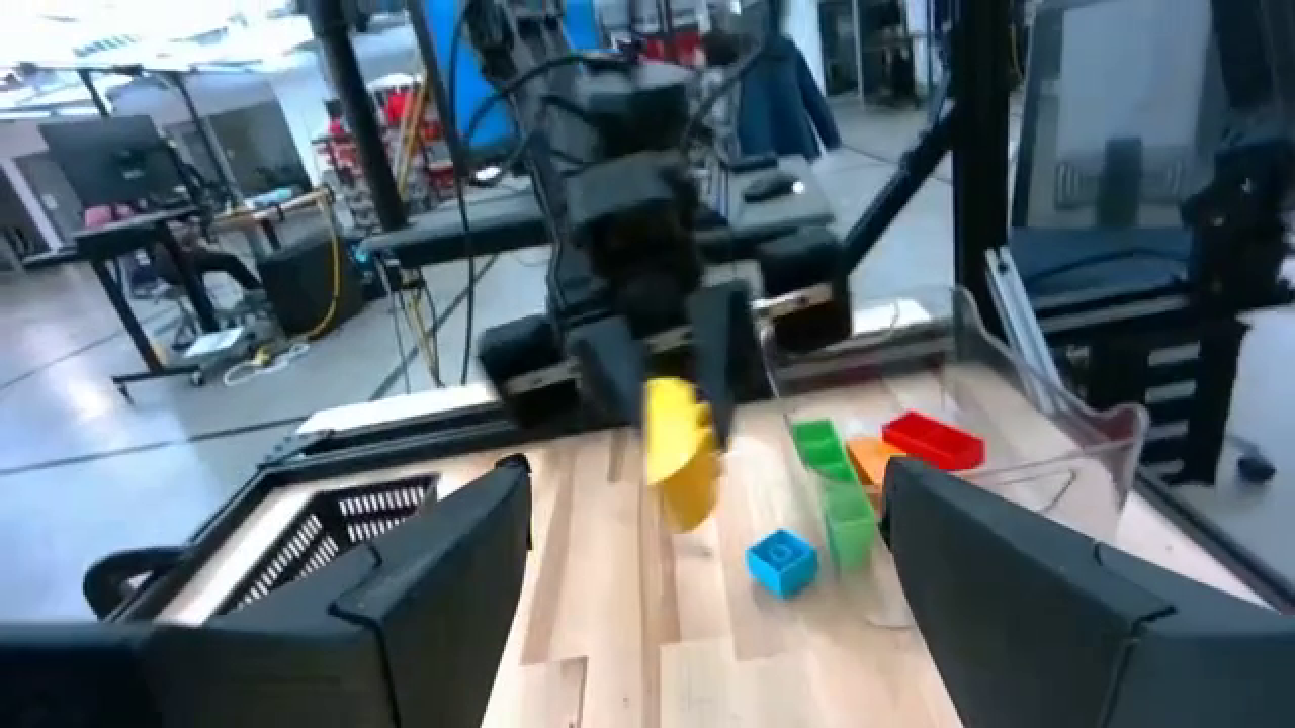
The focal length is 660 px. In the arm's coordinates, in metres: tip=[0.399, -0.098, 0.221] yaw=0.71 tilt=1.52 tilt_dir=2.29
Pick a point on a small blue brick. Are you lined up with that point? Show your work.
Small blue brick: at (780, 557)
Going straight down, the gripper lands: below the image
Offset right in the image: about 0.029 m
Offset up in the image: about 0.240 m
Image right, in the arm's axes = (cos(yaw), sin(yaw)) = (cos(0.71), sin(0.71)) = (0.758, 0.652)
Image up, in the arm's axes = (-sin(yaw), cos(yaw)) = (-0.652, 0.758)
Move = offset right * image right + offset up * image up = 0.029 * (0.758, 0.652) + 0.240 * (-0.652, 0.758) = (-0.134, 0.201) m
Goal = tip + move = (0.399, -0.098) + (-0.134, 0.201) = (0.265, 0.103) m
Length of the move = sqrt((-0.134)^2 + 0.201^2) = 0.242 m
Lined up (within 0.02 m)? 0.242 >= 0.02, so no
